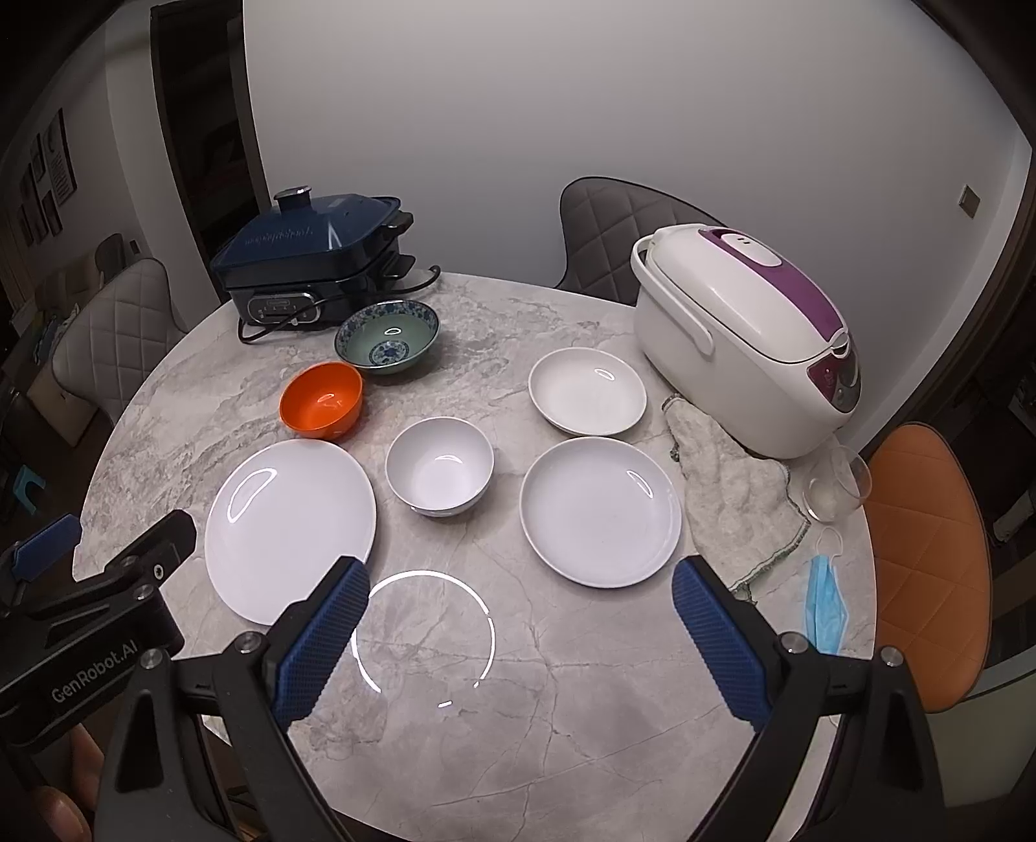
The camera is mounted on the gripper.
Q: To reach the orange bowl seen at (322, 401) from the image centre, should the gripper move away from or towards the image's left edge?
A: towards
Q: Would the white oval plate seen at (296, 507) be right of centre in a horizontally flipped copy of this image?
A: yes
